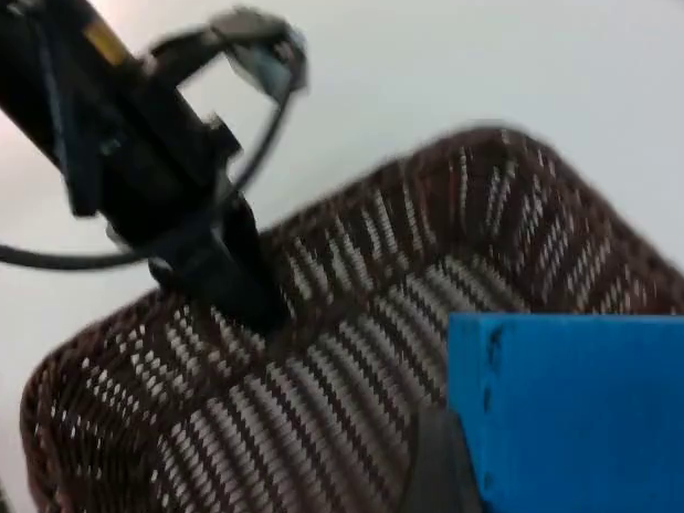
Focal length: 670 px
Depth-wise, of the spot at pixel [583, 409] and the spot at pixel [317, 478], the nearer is the spot at pixel [583, 409].
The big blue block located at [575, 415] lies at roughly 82 millimeters from the camera.
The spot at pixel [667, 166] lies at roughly 538 millimeters from the camera.
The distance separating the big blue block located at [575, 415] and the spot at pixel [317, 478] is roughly 339 millimeters.
